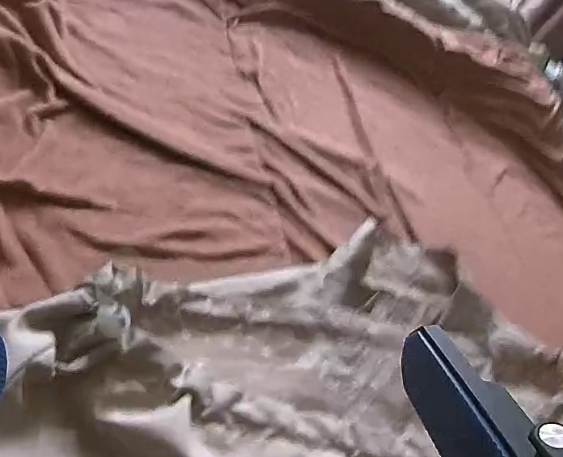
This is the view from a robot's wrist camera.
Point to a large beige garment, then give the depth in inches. [221, 442], 9 inches
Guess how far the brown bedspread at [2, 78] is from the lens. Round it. The camera is 13 inches from the brown bedspread at [2, 78].
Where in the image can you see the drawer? I don't see any drawer in this image.
